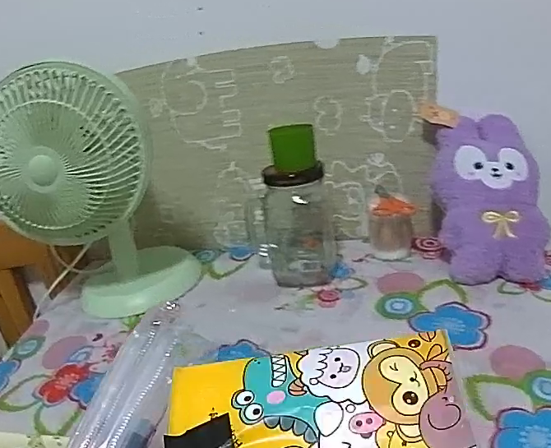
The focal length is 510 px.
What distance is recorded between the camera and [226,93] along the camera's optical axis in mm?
687

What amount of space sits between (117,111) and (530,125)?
52.0 cm

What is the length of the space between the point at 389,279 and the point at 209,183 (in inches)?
11.77

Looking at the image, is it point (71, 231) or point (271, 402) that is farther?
point (71, 231)

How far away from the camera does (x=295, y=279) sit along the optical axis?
606mm

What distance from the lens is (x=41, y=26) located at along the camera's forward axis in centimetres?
67.7

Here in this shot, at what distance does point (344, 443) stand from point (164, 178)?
677 millimetres

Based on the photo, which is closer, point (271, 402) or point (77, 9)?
point (271, 402)

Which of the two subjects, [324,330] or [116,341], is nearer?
[324,330]

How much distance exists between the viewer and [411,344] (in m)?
0.123

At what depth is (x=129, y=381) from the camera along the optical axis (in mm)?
138

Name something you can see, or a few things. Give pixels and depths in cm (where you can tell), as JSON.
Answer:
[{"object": "green cup", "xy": [291, 147], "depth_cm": 56.4}, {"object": "green desk fan", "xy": [58, 174], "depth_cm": 50.2}, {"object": "glass jar", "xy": [297, 232]}]

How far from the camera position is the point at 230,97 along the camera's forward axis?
0.688 meters

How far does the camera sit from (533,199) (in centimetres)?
56.0

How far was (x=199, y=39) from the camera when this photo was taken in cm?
66.3

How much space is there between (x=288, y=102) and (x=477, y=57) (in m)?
0.259

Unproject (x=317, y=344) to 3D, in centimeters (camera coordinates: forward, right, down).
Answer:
(49.4, 4.2, 11.9)

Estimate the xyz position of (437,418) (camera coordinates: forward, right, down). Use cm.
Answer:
(10.4, 3.7, 4.3)
